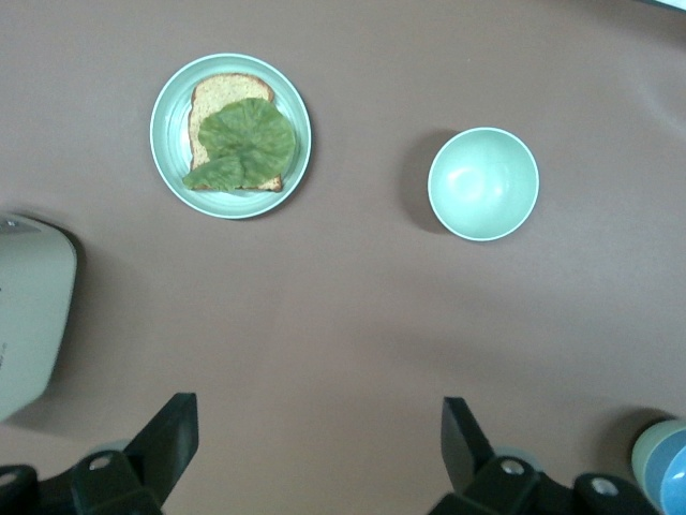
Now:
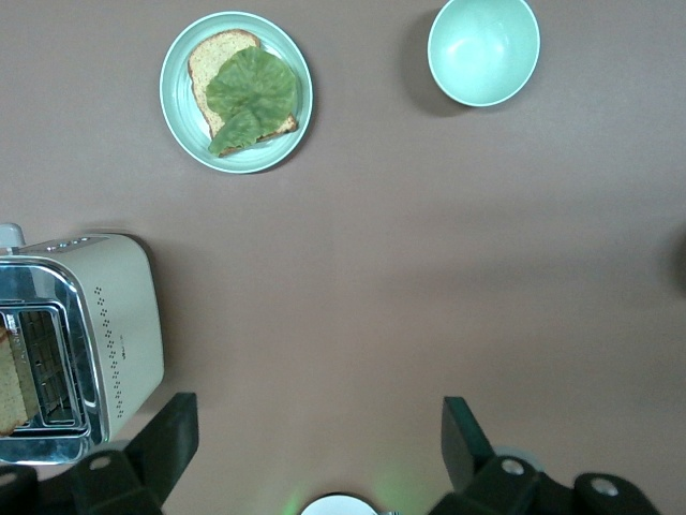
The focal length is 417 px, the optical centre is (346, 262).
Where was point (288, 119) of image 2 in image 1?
[275, 180]
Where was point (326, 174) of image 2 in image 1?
[294, 244]
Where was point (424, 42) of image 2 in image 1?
[432, 156]
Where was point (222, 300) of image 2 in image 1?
[140, 332]
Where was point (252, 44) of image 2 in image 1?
[264, 96]
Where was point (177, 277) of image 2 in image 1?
[101, 292]
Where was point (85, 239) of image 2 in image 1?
[12, 224]
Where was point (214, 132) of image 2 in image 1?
[195, 165]
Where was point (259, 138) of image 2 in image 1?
[238, 188]
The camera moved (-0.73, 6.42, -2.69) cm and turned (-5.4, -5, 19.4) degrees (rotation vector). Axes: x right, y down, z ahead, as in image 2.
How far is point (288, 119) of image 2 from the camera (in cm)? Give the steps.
In image 1: (275, 180)
Lens distortion: small
Without the rotation = (275, 180) rotated by (5.4, 5, -19.4) degrees = (280, 163)
Disparity in y = 163 − 119 = 44 px
Pixels from centre = 163 − 262 = -99 px
Depth = (focal length × move down − pixels from centre × move ahead) ÷ disparity = (417 × 6.42 − (-99) × (-2.69)) ÷ 44 = (2677.14 − 266.31) ÷ 44 = 2410.83 ÷ 44 = 54.8 cm
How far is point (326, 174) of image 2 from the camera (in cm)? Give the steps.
In image 1: (294, 244)
Lens distortion: small
Without the rotation = (294, 244) rotated by (5.4, 5, -19.4) degrees = (320, 218)
Disparity in y = 218 − 174 = 44 px
Pixels from centre = 218 − 262 = -44 px
Depth = (focal length × move down − pixels from centre × move ahead) ÷ disparity = (417 × 6.42 − (-44) × (-2.69)) ÷ 44 = (2677.14 − 118.36) ÷ 44 = 2558.78 ÷ 44 = 58.2 cm
